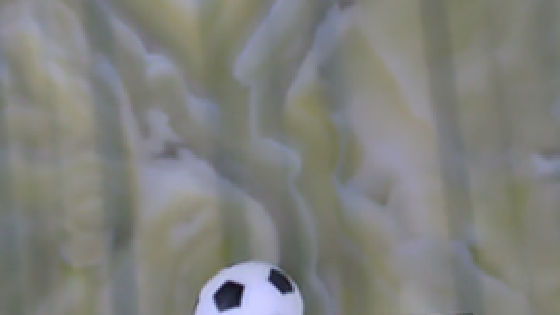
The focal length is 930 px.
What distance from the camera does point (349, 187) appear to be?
1.091 ft

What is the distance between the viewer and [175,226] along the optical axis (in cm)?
34.1

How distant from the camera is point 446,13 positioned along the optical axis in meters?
0.329

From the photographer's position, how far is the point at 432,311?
0.326 metres

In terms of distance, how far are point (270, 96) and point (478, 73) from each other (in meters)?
0.075

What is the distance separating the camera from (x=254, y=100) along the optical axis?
33.8 cm

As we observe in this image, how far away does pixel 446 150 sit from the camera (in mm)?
328

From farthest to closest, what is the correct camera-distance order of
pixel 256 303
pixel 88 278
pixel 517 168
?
pixel 88 278 > pixel 517 168 > pixel 256 303

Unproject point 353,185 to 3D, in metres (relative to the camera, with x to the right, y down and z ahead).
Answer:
(0.026, 0.010, 0.332)

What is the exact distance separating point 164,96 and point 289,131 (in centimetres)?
4.6

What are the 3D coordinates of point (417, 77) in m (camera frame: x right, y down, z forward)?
(0.049, -0.028, 0.330)

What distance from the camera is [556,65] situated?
32.3 centimetres

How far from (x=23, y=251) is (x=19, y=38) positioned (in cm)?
7.6

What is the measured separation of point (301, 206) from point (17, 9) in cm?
12.5

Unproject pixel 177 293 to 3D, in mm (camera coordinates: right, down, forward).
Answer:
(-35, 47, 340)

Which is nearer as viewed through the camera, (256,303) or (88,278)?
(256,303)

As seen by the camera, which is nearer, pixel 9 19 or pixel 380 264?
pixel 380 264

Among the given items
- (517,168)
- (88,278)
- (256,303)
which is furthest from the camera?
(88,278)

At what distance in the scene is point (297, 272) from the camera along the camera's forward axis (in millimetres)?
334

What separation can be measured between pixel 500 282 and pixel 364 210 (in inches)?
2.14

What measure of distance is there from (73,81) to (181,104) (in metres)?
0.039

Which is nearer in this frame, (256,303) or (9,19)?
(256,303)

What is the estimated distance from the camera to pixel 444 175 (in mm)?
328
